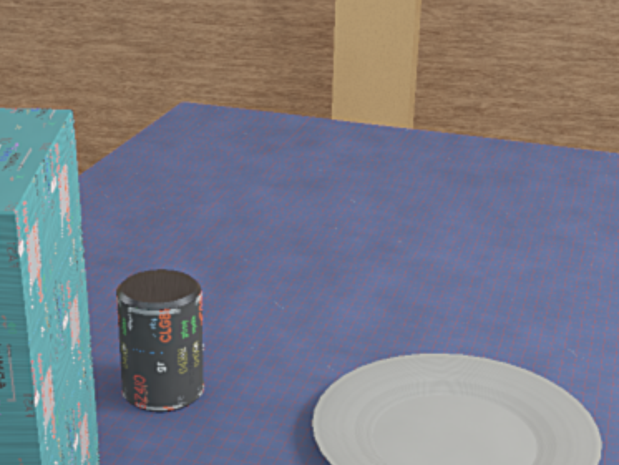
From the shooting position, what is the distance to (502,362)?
3.403ft

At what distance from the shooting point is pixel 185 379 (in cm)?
97.0

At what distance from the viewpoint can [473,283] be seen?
1231 mm

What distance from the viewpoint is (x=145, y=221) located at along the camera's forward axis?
1.368 metres

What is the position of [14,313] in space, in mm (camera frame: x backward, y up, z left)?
(-627, -46, 168)

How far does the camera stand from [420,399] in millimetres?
1000

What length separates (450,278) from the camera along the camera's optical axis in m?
1.242

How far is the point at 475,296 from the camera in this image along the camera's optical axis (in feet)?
3.942

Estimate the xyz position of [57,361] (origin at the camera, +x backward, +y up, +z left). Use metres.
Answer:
(-0.717, -0.084, 0.164)

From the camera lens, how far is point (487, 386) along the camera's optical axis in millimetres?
1013

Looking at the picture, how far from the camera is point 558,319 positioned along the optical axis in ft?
3.794

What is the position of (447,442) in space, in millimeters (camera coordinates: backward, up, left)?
(-938, -181, -119)
